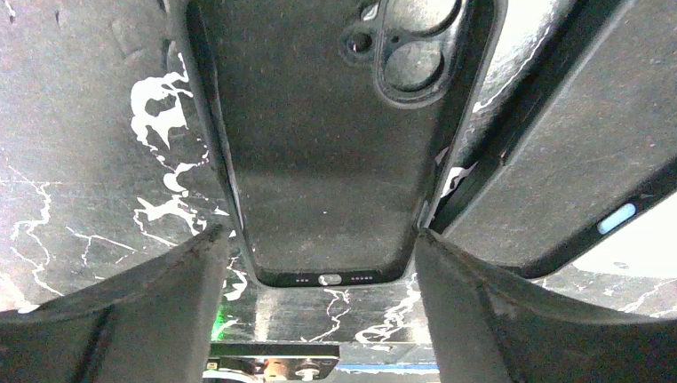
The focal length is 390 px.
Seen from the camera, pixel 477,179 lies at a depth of 5.6 inches.
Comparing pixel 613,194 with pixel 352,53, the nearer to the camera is pixel 352,53.
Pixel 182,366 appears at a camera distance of 4.0 inches.
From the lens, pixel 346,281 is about 8.1 inches away.
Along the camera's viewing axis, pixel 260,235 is 6.7 inches out.
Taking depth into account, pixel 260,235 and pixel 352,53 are 3.8 inches apart.
